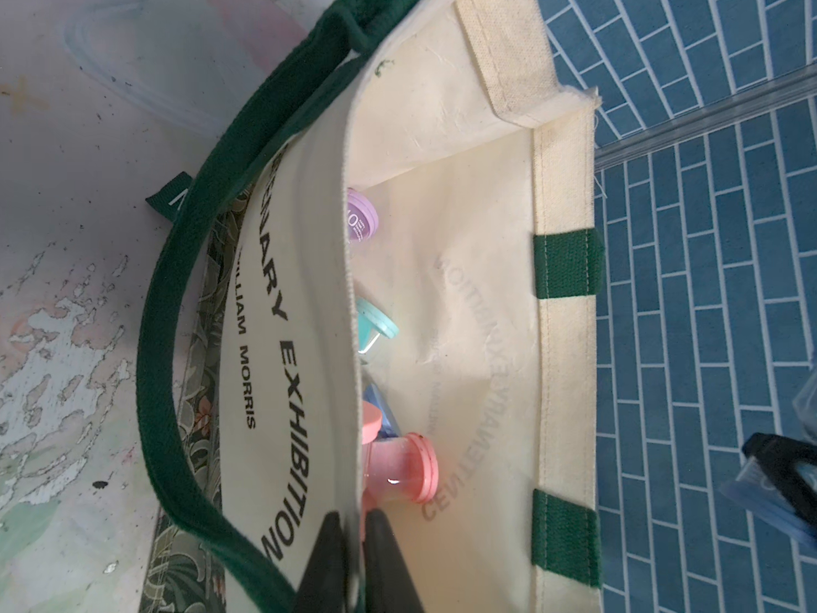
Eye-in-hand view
Viewed through the wrist-mounted camera, the canvas bag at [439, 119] is displaced vertically from the gripper's boresight by 75 millimeters up.
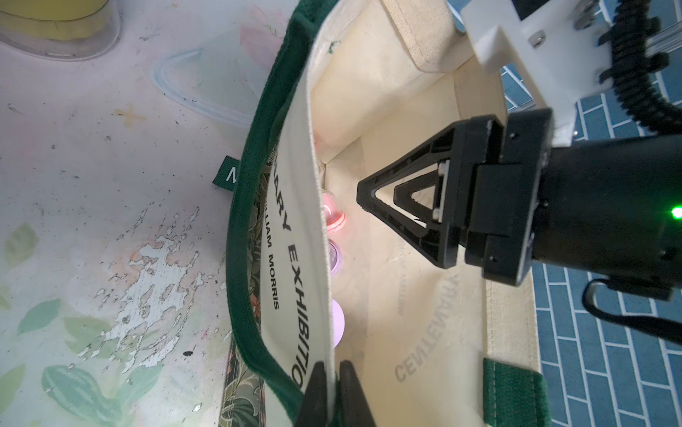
Viewed through the wrist-mounted camera, the green strap at [515, 387] is displaced vertically from the gripper's boresight by 78 millimeters down.
